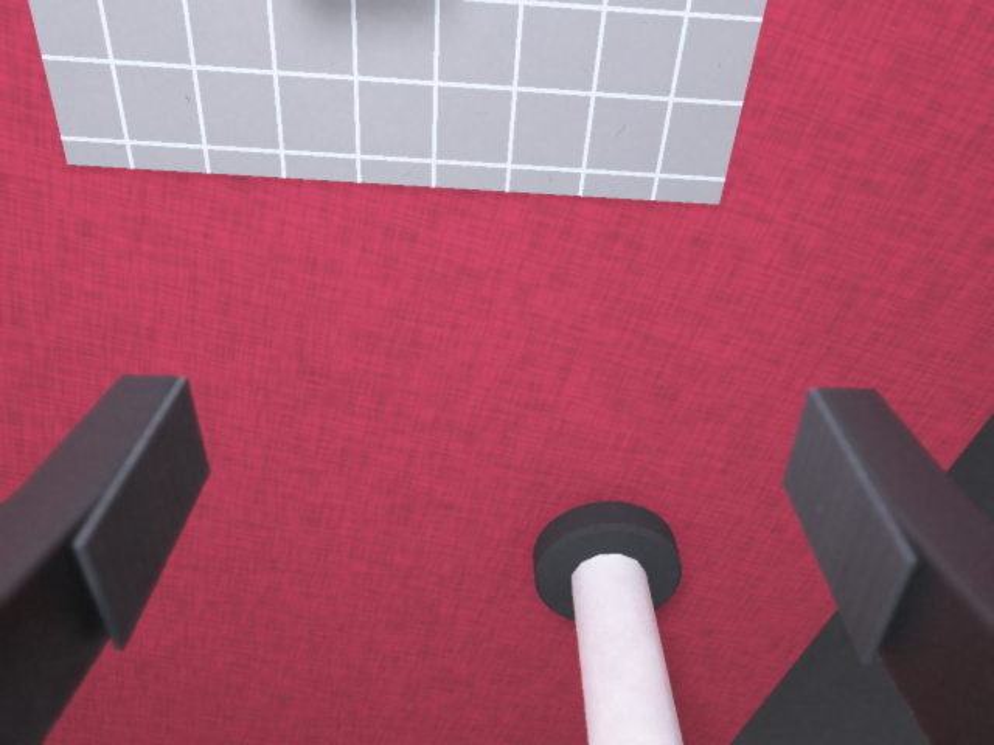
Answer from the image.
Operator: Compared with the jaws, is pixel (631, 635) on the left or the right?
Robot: right
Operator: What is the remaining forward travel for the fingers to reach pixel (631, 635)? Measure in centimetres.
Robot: approx. 18.7 cm
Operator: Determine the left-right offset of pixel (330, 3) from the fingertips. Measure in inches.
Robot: 2.8 in left
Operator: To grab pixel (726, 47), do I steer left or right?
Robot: right
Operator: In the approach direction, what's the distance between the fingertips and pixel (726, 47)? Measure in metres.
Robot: approx. 0.265 m
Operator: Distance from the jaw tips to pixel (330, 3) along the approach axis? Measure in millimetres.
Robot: approx. 262 mm
